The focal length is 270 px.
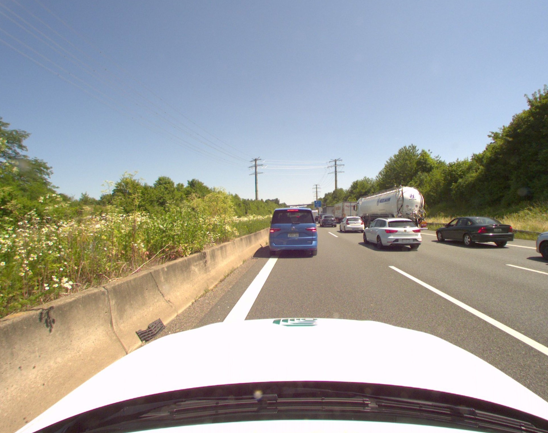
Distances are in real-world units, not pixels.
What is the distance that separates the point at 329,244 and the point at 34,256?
43.1 feet

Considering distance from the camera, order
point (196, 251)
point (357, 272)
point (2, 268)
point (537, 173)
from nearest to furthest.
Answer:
point (2, 268) < point (196, 251) < point (357, 272) < point (537, 173)

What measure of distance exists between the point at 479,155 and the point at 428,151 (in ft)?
68.8

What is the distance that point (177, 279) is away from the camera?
476 cm

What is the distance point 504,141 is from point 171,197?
55331mm

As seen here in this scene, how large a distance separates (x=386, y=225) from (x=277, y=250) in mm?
5027

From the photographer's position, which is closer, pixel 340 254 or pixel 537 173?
pixel 340 254

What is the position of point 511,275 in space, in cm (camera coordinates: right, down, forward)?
(584, 142, 638)

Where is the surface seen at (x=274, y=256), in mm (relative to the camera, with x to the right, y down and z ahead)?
(16, 1496, 10520)

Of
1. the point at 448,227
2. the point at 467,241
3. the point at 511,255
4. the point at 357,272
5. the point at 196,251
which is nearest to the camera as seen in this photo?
the point at 196,251

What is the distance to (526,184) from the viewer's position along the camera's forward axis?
23.1 metres

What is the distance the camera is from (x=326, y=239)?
59.4ft

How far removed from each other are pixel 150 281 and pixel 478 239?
13.5m

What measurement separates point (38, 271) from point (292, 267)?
626 centimetres

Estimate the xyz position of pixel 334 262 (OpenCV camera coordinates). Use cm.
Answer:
(197, 149, 880)

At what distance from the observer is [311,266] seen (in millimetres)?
8185

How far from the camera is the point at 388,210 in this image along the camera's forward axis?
74.6 ft

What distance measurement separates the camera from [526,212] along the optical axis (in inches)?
793

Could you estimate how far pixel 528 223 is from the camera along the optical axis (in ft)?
57.7

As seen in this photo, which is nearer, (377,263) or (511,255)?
(377,263)

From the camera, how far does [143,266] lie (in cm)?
445

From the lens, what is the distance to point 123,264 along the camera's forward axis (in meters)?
3.43
